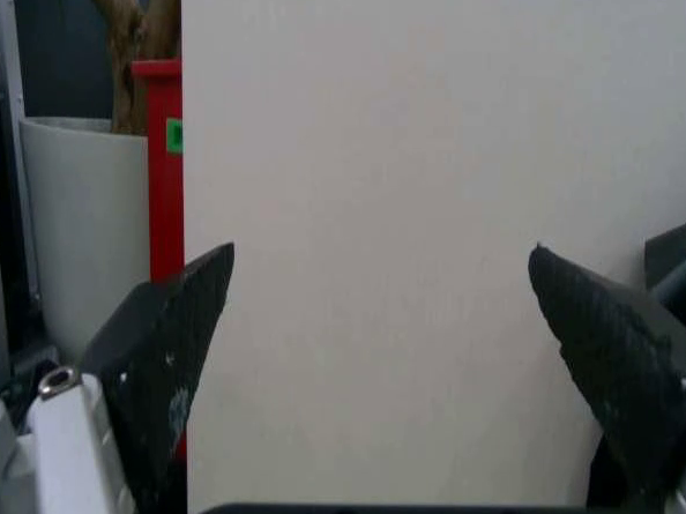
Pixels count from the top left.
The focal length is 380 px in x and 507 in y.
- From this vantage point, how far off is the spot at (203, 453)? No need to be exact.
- 50 centimeters, roughly.
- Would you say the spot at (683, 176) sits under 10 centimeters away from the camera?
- No
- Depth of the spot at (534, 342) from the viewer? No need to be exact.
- The spot at (534, 342) sits about 37 centimeters away.
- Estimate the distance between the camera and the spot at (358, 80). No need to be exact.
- That's 37 centimeters.
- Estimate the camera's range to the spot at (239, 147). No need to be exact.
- It's roughly 42 centimeters from the lens.
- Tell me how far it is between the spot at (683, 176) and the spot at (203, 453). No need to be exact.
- Around 57 centimeters.
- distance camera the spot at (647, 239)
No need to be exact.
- Maybe 33 centimeters.
